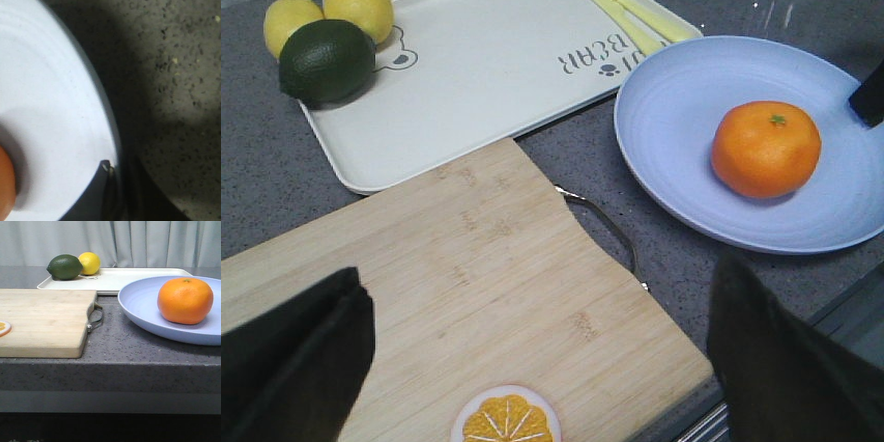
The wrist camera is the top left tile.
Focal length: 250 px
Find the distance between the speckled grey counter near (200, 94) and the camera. About 120 mm
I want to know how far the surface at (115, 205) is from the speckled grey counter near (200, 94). About 70 mm
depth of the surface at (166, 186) About 134 mm
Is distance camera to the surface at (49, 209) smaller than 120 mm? No
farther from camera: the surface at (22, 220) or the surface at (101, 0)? The surface at (22, 220)
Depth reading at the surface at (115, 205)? About 77 mm
